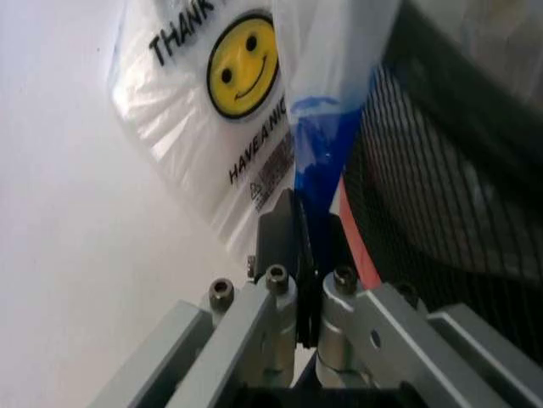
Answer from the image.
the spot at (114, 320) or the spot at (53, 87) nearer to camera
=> spot at (53, 87)
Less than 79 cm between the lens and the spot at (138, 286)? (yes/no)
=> yes
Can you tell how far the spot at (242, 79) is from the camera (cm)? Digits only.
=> 38.1
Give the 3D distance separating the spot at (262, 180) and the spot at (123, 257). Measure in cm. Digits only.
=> 20.9
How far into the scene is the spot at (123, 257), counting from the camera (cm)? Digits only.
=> 37.7
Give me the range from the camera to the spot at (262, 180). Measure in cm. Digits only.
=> 40.3
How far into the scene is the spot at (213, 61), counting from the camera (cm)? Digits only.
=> 36.4
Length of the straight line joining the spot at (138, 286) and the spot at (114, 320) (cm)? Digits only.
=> 4.8
